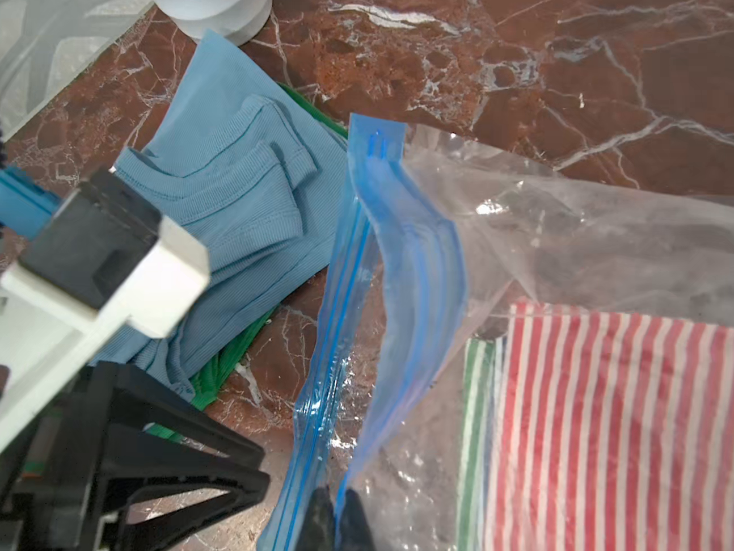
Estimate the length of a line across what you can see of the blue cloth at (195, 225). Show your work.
Actual span ≈ 17.3 cm
Endpoints: (116, 169), (288, 292)
Span in the image = sqrt((288 - 116)^2 + (292 - 169)^2) = 211 px
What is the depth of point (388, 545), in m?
0.236
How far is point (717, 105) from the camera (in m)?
0.265
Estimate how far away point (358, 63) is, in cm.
33.8
